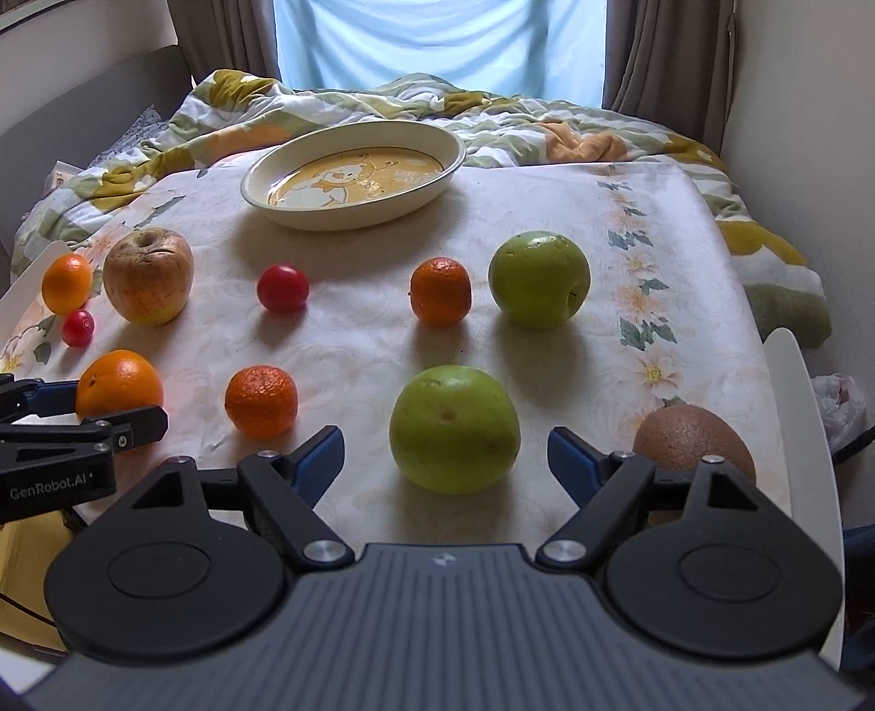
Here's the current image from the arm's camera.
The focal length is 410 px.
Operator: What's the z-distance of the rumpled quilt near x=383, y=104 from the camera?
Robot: 97.3 centimeters
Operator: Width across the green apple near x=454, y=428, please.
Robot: 4.8 centimeters
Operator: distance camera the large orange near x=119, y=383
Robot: 15.3 centimeters
